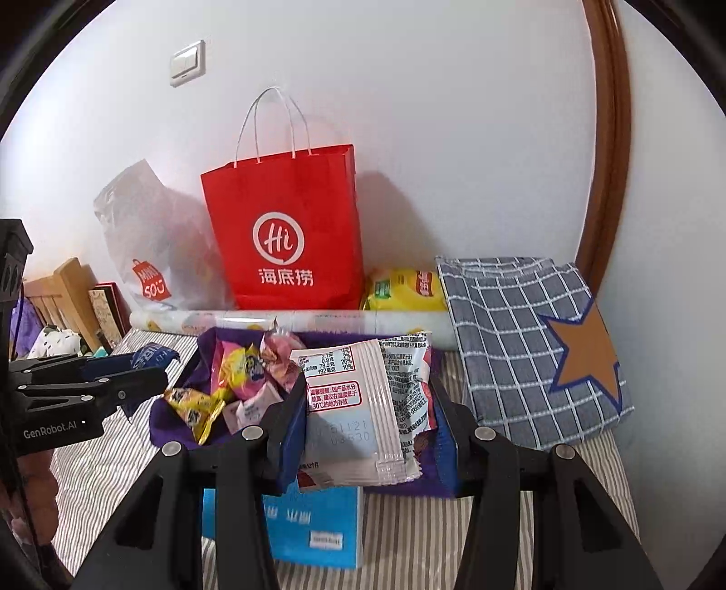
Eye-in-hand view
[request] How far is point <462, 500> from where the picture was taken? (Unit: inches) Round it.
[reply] 9 inches
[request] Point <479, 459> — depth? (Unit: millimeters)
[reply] 68 millimeters
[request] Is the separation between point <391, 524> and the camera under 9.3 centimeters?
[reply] no
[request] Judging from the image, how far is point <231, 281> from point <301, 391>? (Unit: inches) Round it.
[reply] 16 inches
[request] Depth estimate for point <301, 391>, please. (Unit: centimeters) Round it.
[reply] 10 centimeters
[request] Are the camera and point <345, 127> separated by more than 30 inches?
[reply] no
